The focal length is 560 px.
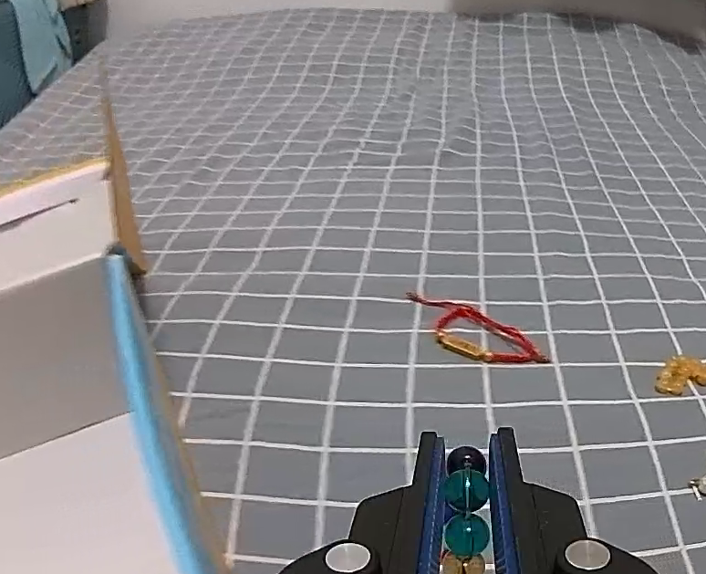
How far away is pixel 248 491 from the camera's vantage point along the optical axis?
0.302 metres

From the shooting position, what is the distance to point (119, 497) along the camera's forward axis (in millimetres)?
298

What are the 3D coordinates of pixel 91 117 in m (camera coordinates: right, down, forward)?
(-0.457, -0.287, 0.856)

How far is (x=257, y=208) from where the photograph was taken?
0.576 metres

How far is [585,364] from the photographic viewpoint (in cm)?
36.0

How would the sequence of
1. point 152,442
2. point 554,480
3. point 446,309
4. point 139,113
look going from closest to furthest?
point 152,442
point 554,480
point 446,309
point 139,113

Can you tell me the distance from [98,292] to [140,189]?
1.281 feet

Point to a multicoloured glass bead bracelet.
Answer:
(465,545)

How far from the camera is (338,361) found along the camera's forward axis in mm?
381

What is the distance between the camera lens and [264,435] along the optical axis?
33.2 centimetres

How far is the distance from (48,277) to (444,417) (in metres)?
0.246

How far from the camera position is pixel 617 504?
269 millimetres

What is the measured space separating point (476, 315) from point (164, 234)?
0.328 metres

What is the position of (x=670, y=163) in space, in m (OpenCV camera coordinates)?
(0.410, -0.170, 0.639)

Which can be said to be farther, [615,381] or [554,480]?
[615,381]

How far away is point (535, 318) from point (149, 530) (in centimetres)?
30.5

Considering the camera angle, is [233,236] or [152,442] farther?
[233,236]

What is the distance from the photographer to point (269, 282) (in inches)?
18.23
